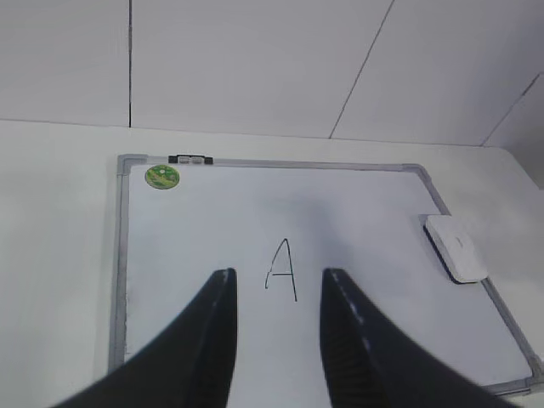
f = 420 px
Query: From the camera, how far is the spot at <107, 342>? (Unit: millimetres) No need to be exact. Format: JSON
Result: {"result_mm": 496}
Query: how far is it the spot at <468, 353> to the spot at <244, 278>
(Unit: millimetres) No need to be exact. Format: JSON
Result: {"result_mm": 335}
Query: Quick one: depth of the spot at <183, 76>? (Unit: millimetres) No need to be exact. Format: JSON
Result: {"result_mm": 691}
